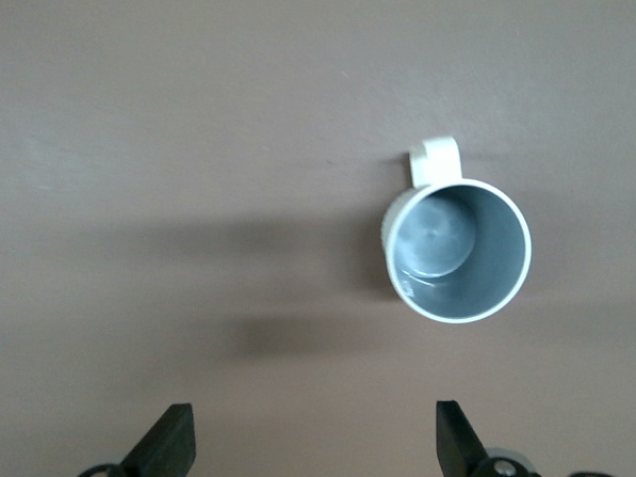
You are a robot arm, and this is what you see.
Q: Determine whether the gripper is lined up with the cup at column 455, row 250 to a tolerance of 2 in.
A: No.
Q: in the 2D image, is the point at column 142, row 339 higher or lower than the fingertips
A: Higher.
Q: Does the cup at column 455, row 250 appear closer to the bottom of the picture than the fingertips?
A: No.
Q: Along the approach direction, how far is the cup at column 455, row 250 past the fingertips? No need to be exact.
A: 0.14 m.
